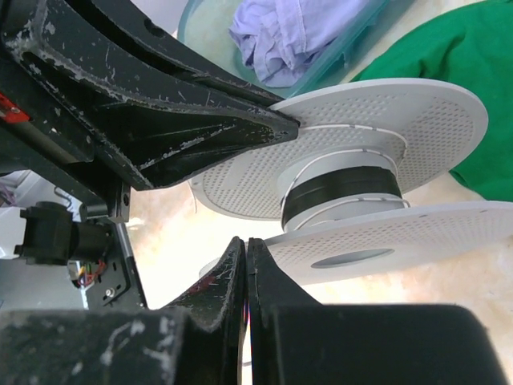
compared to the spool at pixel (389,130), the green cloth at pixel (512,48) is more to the right in this shot.
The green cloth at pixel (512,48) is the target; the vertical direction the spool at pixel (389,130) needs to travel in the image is up.
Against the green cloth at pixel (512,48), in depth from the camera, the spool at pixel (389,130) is closer.
